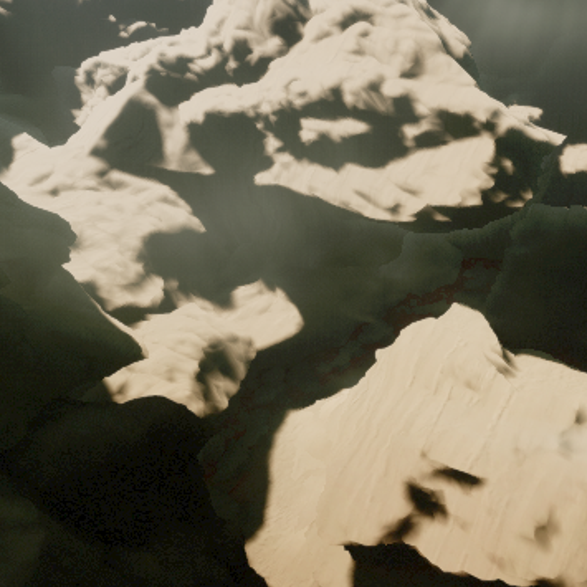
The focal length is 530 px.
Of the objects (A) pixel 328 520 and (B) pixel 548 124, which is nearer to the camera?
(A) pixel 328 520

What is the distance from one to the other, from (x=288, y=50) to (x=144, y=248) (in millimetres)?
21854

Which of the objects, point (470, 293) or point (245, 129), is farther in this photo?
point (470, 293)

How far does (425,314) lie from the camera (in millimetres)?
51914

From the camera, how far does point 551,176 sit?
202 ft

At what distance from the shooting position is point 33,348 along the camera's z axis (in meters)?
22.0

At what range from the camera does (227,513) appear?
2914 cm

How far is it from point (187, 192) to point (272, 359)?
17.3 m

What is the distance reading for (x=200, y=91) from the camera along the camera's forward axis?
167 feet

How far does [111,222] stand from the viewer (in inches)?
1661

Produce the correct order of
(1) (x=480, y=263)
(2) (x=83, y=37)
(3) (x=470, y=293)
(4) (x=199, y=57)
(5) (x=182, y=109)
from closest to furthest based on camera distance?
1. (5) (x=182, y=109)
2. (4) (x=199, y=57)
3. (3) (x=470, y=293)
4. (1) (x=480, y=263)
5. (2) (x=83, y=37)

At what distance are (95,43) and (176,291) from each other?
43.1 m

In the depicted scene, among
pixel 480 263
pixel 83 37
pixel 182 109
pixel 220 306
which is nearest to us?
pixel 220 306

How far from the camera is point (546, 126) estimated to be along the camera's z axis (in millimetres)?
64391

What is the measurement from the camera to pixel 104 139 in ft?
160

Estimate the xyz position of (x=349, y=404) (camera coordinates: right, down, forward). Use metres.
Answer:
(3.58, 6.98, 32.12)

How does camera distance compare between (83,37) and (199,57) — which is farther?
(83,37)

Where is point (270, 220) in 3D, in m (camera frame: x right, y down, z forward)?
(-1.68, -5.95, 48.02)

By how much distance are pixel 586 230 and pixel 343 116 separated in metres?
21.2

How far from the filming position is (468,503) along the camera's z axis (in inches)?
853

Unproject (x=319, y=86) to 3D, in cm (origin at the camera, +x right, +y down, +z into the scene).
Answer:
(234, -1511, 4259)

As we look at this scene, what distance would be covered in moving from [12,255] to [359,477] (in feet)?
59.2

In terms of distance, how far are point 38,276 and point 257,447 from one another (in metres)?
16.2
